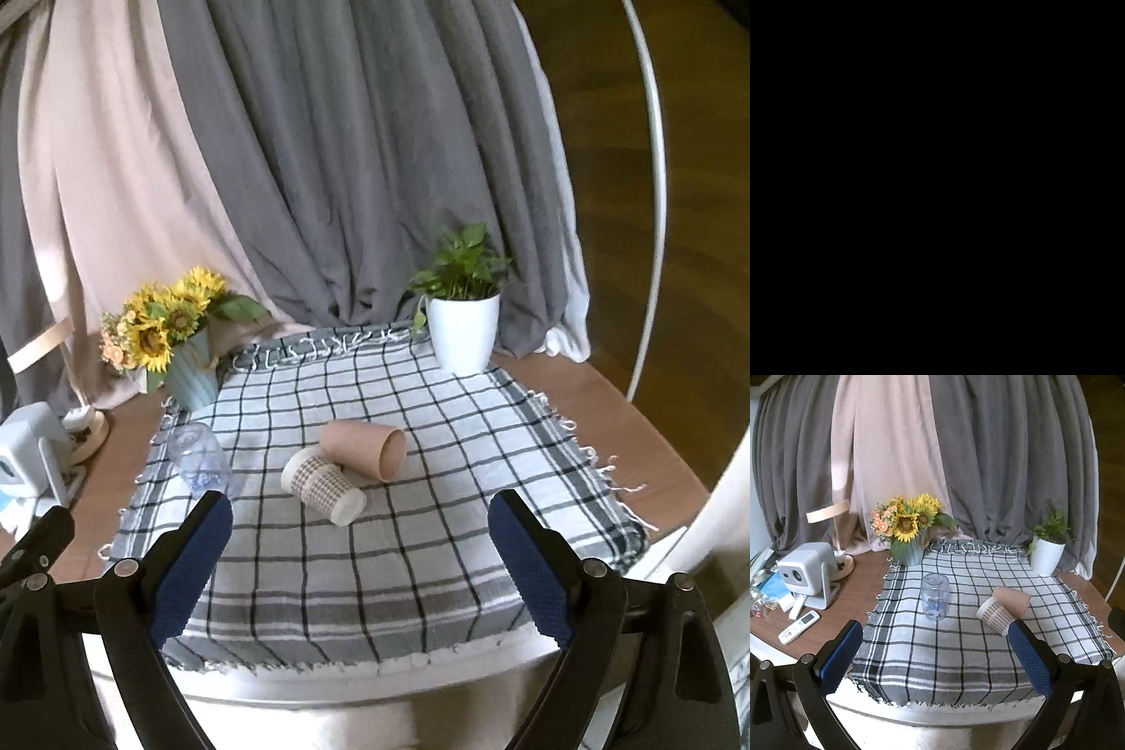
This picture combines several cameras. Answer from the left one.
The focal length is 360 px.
Query: Could you estimate how far pixel <451, 135> is from the camera, in cm? Tell me briefly.
Result: Seen from the camera, pixel <451, 135> lies at a depth of 53.5 centimeters.
Query: how far apart pixel <222, 265> and pixel <283, 434>
[cm] Tell me briefly.
Result: Pixel <222, 265> and pixel <283, 434> sit about 38.9 centimeters from each other.
Query: In this picture, how far from the camera is pixel <222, 265>, in cm? Tell me briefly.
Result: The camera is separated from pixel <222, 265> by 67.9 centimeters.
Query: How distant is pixel <151, 196> from pixel <614, 174>, in cm? Tell me briefly.
Result: The direct distance between pixel <614, 174> and pixel <151, 196> works out to 87.4 centimeters.
Query: Need depth of pixel <247, 245> from the camera. [cm] Tell me briefly.
Result: In this image, the depth of pixel <247, 245> is roughly 71.3 centimeters.
Query: Tell me the distance from the viewpoint to pixel <283, 434>. [cm] Tell me briefly.
Result: Pixel <283, 434> lies at roughly 57.8 centimeters from the camera.
Query: From where this photo was taken, how far away is pixel <271, 491>, in cm? Tell me briefly.
Result: In this image, the depth of pixel <271, 491> is roughly 47.1 centimeters.
Query: Pixel <151, 196> and pixel <614, 174>: which one is nearer to the camera? Tell me briefly.
Result: Measured from the camera, the closer of pixel <151, 196> and pixel <614, 174> is pixel <614, 174>.
